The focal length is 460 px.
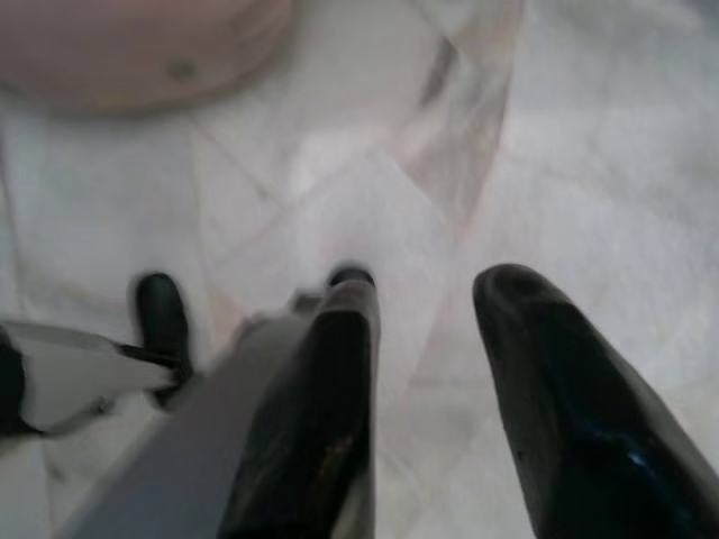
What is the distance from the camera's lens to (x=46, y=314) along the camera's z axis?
24.95 inches

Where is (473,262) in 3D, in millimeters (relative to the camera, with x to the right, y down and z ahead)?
(158, 0, 623)

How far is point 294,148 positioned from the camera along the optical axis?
614mm

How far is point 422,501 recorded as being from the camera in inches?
25.58

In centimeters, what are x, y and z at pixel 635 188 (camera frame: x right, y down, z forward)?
(37.8, -10.2, 61.5)

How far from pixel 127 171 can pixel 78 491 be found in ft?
1.538

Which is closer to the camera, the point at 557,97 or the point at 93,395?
the point at 93,395

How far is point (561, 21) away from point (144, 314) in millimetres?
679

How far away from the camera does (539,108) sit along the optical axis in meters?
0.609

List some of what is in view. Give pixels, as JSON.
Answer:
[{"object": "pink pillow", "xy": [136, 51]}]

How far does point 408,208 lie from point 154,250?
1.167 feet

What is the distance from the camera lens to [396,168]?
615 mm

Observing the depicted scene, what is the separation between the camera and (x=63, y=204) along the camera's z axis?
62.1cm

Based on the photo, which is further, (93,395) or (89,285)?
(89,285)

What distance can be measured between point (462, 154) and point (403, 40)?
0.558 ft

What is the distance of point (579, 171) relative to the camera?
61.4cm

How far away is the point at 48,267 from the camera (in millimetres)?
629
